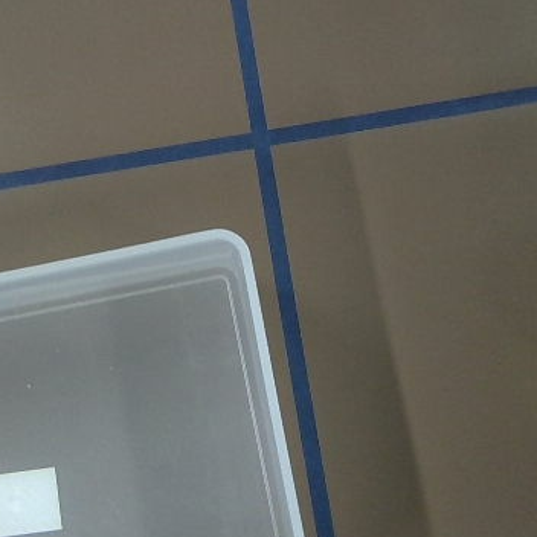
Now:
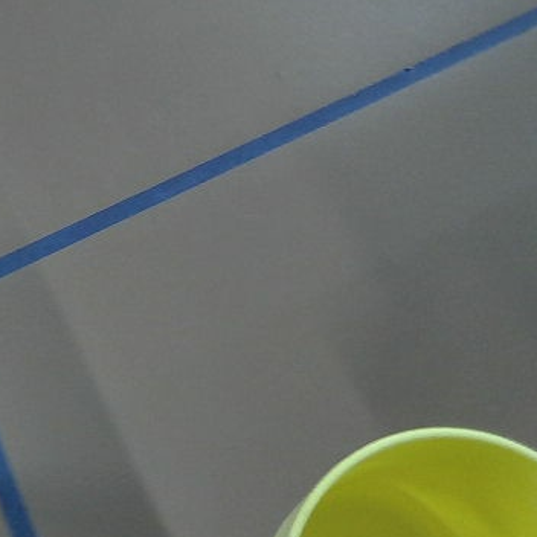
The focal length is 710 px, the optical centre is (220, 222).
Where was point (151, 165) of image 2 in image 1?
[458, 80]
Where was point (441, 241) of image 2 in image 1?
out of view
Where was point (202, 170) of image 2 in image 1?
[499, 98]
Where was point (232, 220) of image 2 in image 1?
[512, 149]
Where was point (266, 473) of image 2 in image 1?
[480, 348]
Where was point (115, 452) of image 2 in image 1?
[373, 298]
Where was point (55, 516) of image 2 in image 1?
[320, 328]
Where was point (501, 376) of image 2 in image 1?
out of view
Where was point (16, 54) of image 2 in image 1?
out of view
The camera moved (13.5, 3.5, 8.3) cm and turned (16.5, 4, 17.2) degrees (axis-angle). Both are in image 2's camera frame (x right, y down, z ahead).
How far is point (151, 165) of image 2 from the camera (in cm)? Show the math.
Same point in image 1: (458, 80)
Lens distortion: small
With the camera's turn undone = (458, 80) rotated by (-16.5, -4, -17.2) degrees = (379, 230)
Shift in x = 379 - 151 = 228 px
Pixels from centre = 379 - 220 = 159 px
Depth = (focal length × move right - pixels from centre × move ahead) / shift = (710 × 13.5 - 159 × 8.3) / 228 = (9585 - 1319.7) / 228 = 8265.3 / 228 = 36.3 cm
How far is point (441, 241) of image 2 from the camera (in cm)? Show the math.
Same point in image 1: out of view, so can't triangulate
Estimated depth ≈ 33.7 cm
